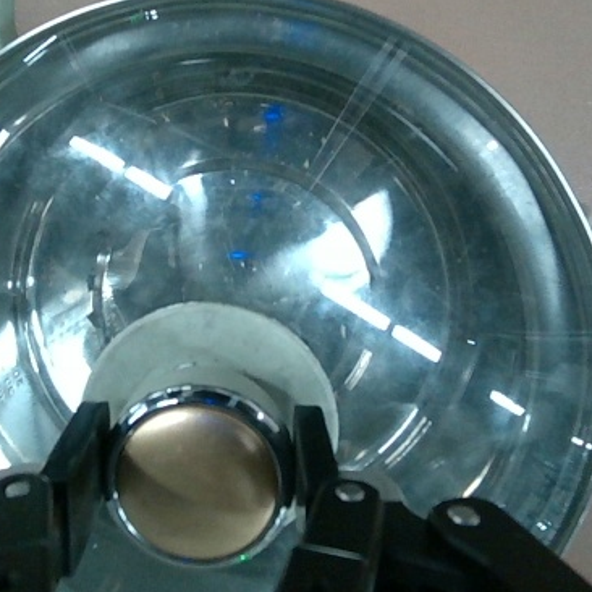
**Question:** I'd like to know the width of the coppery knob @ [199, 476]. Answer in a sentence.
**Answer:** My estimate is 3.8 cm.

**Question:** Find which of the coppery knob @ [199, 476] and the lid @ [251, 201] lies farther from the camera. Tell me briefly.
**Answer:** Looks like the lid.

